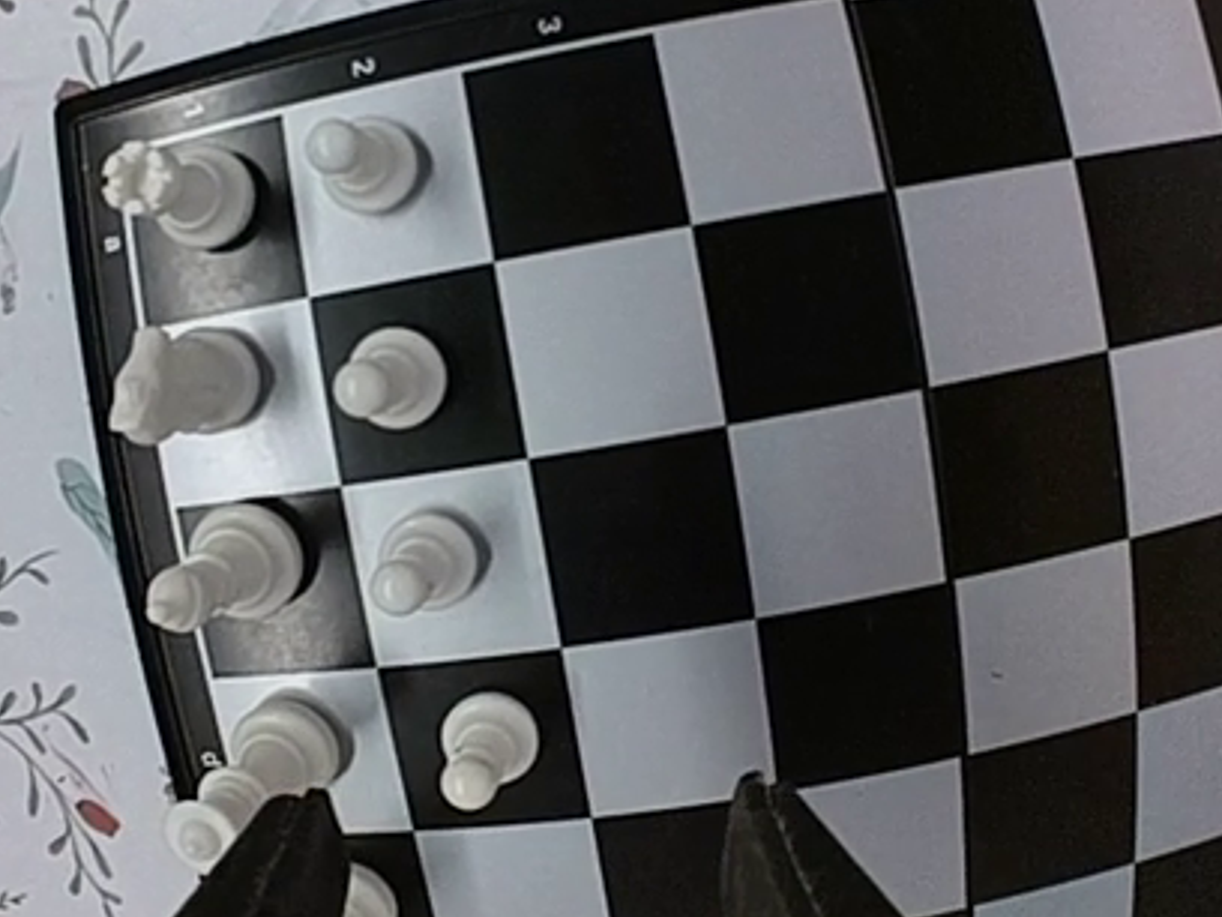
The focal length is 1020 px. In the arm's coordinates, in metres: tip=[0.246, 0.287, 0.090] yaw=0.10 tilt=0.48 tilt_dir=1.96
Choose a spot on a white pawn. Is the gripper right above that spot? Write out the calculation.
White pawn: at (492, 741)
Spot straight below the gripper: (586, 645)
Error right in the image ≈ -0.014 m
Error up in the image ≈ -0.014 m
Image right, in the arm's axes = (cos(yaw), sin(yaw)) = (cos(0.10), sin(0.10)) = (0.995, 0.100)
Image up, in the arm's axes = (-sin(yaw), cos(yaw)) = (-0.100, 0.995)
Move = error right × image right + error up × image up = -0.014 × (0.995, 0.100) + (-0.014) × (-0.100, 0.995) = (-0.013, -0.015) m
Goal = tip + move = (0.246, 0.287) + (-0.013, -0.015) = (0.233, 0.272) m
Length of the move = √((-0.013)² + (-0.015)²) = 0.01985 m
Lined up (within 0.02 m)? 0.01985 < 0.02, so yes
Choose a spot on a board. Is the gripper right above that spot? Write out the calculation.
Board: at (944, 304)
Spot straight below the gripper: (586, 645)
Error right in the image ≈ 0.058 m
Error up in the image ≈ 0.054 m
Image right, in the arm's axes = (cos(yaw), sin(yaw)) = (cos(0.10), sin(0.10)) = (0.995, 0.100)
Image up, in the arm's axes = (-sin(yaw), cos(yaw)) = (-0.100, 0.995)
Move = error right × image right + error up × image up = 0.058 × (0.995, 0.100) + 0.054 × (-0.100, 0.995) = (0.052, 0.060) m
Goal = tip + move = (0.246, 0.287) + (0.052, 0.060) = (0.298, 0.347) m
Length of the move = √(0.052² + 0.060²) = 0.079 m
Lined up (within 0.02 m)? 0.079 ≥ 0.02, so no
